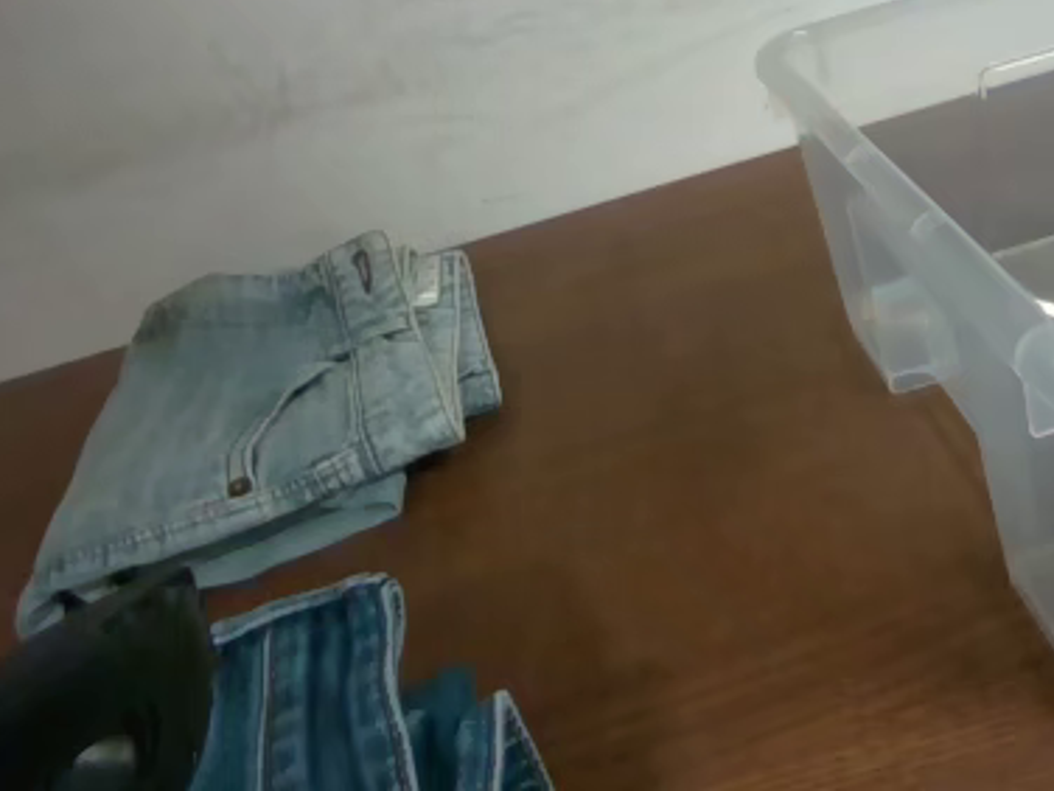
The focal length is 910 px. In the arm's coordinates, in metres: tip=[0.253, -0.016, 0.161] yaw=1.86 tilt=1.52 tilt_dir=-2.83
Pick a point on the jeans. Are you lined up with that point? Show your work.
Jeans: pixel (309, 374)
Spot straight below the gripper: below the picture
Error right in the picture: about -0.223 m
Error up in the picture: about 0.322 m
Picture right, in the arm's axes = (cos(yaw), sin(yaw)) = (cos(1.86), sin(1.86)) = (-0.285, 0.958)
Picture up, in the arm's axes = (-sin(yaw), cos(yaw)) = (-0.958, -0.285)
Move = error right * picture right + error up * picture up = -0.223 * (-0.285, 0.958) + 0.322 * (-0.958, -0.285) = (-0.245, -0.305) m
Goal = tip + move = (0.253, -0.016) + (-0.245, -0.305) = (0.008, -0.321) m
Distance to move = sqrt((-0.245)^2 + (-0.305)^2) = 0.391 m
Lined up (within 0.02 m)? 0.391 >= 0.02, so no
